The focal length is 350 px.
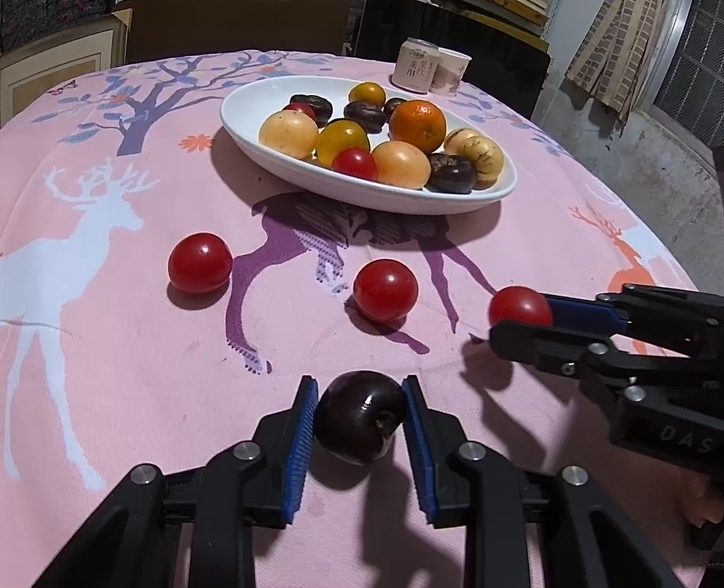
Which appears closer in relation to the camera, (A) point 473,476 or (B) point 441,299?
(A) point 473,476

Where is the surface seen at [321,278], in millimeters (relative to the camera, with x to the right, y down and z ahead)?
(-21, -8, 180)

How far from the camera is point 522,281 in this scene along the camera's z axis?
0.22 m

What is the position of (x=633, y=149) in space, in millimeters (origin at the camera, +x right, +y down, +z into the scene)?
(1205, -651, 1070)

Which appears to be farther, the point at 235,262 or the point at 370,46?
the point at 370,46

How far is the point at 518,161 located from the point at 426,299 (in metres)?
0.30

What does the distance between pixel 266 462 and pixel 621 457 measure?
0.19 metres

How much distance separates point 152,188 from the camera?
0.20 metres

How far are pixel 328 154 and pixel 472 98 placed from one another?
0.49m

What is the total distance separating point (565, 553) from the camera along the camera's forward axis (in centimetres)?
4.6

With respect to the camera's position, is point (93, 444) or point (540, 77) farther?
point (540, 77)

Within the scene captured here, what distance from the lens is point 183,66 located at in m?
0.40

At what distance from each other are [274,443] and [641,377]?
4.62 inches

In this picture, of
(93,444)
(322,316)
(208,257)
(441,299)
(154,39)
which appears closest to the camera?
(93,444)

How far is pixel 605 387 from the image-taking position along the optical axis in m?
0.09

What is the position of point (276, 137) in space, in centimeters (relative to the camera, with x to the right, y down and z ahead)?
(-5.8, -10.8, 21.4)

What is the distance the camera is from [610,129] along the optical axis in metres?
1.15

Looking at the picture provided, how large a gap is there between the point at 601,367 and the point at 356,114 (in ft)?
0.96

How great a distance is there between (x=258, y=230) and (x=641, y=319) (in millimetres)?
214

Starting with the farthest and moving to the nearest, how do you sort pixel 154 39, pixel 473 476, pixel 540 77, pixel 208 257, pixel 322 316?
pixel 540 77
pixel 154 39
pixel 322 316
pixel 208 257
pixel 473 476

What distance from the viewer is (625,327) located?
0.13m

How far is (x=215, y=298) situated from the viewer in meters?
0.15

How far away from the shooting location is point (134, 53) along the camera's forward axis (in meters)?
0.80
